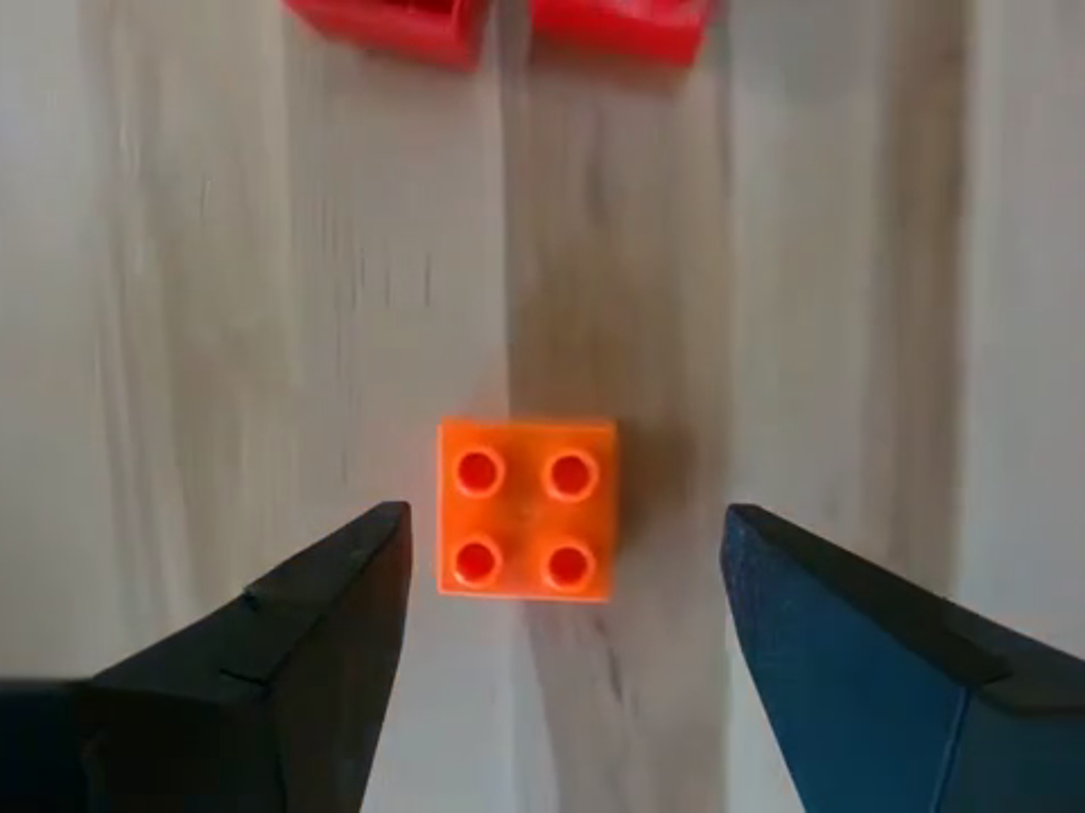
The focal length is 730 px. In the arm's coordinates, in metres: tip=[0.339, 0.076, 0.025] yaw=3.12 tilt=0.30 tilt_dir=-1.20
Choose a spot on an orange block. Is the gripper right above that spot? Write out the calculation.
Orange block: pixel (527, 506)
Going straight down, the gripper lands at: (584, 515)
Offset right in the image ≈ -0.010 m
Offset up in the image ≈ 0.002 m
Image right, in the arm's axes = (cos(yaw), sin(yaw)) = (cos(3.12), sin(3.12)) = (-1.000, 0.022)
Image up, in the arm's axes = (-sin(yaw), cos(yaw)) = (-0.022, -1.000)
Move = offset right × image right + offset up × image up = -0.010 × (-1.000, 0.022) + 0.002 × (-0.022, -1.000) = (0.010, -0.002) m
New position = tip + move = (0.339, 0.076) + (0.010, -0.002) = (0.349, 0.074) m
Length of the move = √(0.010² + (-0.002)²) = 0.010 m
Lined up (within 0.02 m)? 0.010 < 0.02, so yes
